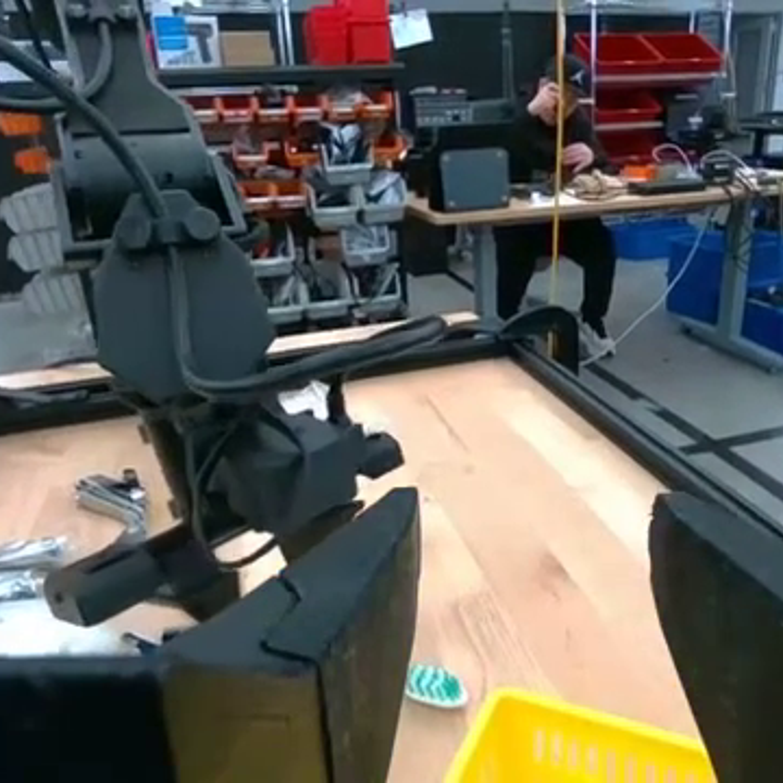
Shift needed to aim at the yellow compartmented bin at (542,740), excluding any forward motion?
Options: right: 20 mm; up: 166 mm | right: 20 mm; down: 166 mm | left: 20 mm; down: 166 mm | left: 20 mm; up: 166 mm
right: 20 mm; down: 166 mm
remaining TCP advance to the yellow compartmented bin at (542,740)?
Options: 112 mm | 170 mm
112 mm
